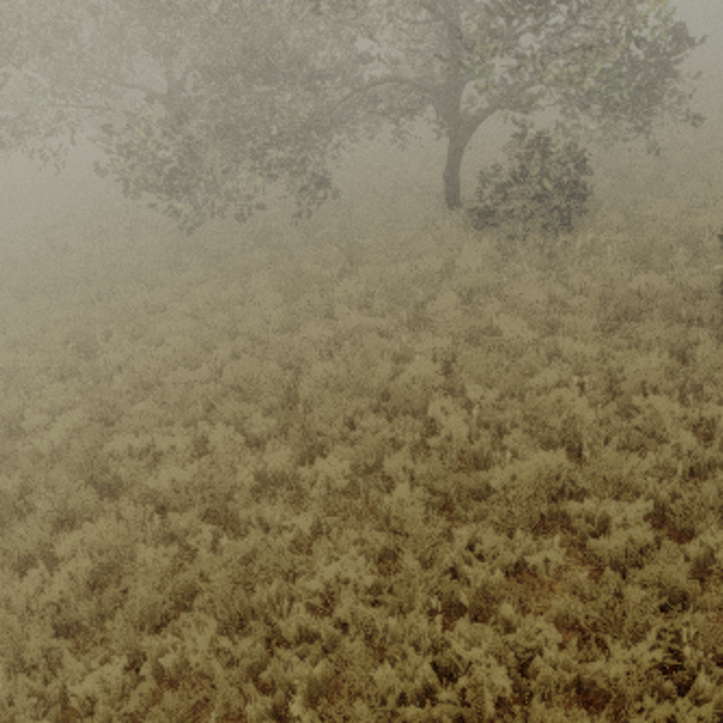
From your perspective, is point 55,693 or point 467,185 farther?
point 467,185

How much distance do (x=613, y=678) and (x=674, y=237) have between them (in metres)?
11.1

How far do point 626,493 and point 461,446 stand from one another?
201 cm

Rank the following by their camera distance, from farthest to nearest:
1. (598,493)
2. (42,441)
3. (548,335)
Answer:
(548,335), (42,441), (598,493)

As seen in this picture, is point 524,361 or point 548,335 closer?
point 524,361

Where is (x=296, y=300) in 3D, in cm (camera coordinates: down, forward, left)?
(-125, 1441, 137)

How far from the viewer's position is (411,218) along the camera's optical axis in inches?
770

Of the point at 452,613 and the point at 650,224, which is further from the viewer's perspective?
the point at 650,224

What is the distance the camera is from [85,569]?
713 centimetres

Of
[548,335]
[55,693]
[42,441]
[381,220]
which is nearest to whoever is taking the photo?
[55,693]

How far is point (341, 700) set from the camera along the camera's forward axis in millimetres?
5486

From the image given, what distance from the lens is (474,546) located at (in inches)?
282

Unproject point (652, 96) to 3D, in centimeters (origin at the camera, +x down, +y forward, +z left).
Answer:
(-602, 1618, -659)

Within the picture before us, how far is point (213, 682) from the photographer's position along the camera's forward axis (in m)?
5.68

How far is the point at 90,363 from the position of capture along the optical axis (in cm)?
1267

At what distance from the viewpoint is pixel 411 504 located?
283 inches

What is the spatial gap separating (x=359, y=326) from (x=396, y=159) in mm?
17949

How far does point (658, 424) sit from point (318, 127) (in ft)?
44.1

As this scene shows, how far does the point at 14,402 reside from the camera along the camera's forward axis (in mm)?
11059

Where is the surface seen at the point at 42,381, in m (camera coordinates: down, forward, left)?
(0.35, 12.13, 5.69)

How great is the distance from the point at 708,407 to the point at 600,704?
4604 millimetres

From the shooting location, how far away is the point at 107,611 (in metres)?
6.78

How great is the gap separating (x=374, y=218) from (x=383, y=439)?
11314mm
